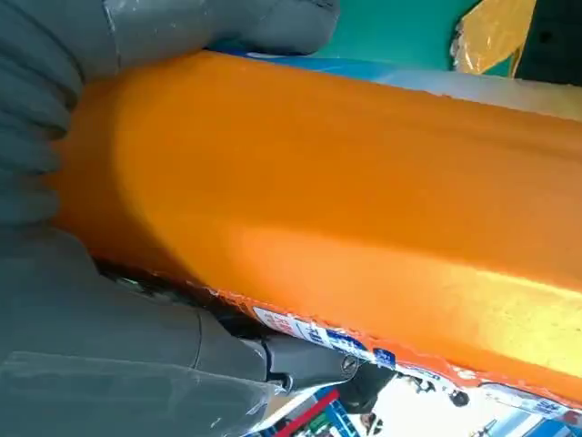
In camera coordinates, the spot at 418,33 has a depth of 35.6 centimetres.
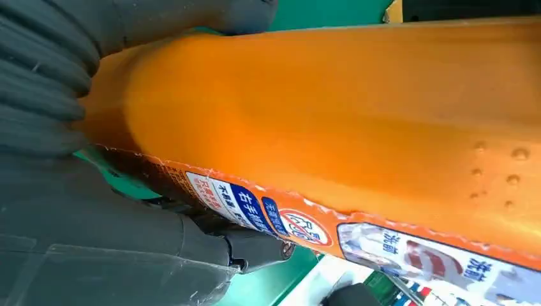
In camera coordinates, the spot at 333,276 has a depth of 79.5 centimetres.
